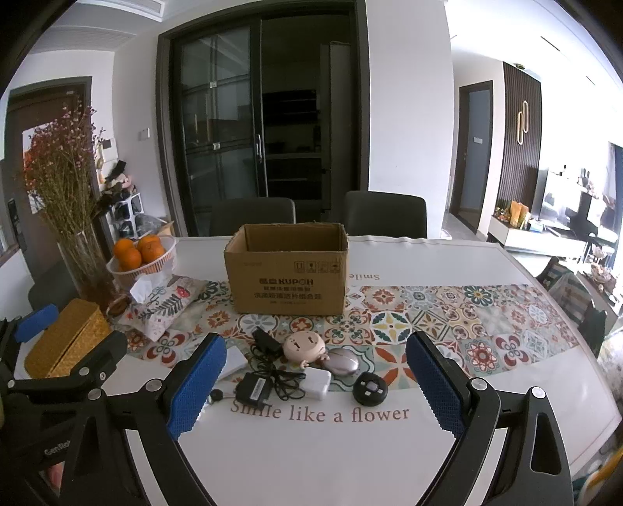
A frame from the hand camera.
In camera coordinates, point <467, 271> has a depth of 62.4 cm.
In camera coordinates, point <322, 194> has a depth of 182.3 cm.
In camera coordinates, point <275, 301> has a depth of 47.4 cm.
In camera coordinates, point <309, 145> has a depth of 176.6 cm.
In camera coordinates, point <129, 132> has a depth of 132.3 cm.
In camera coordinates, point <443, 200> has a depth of 152.4 cm.
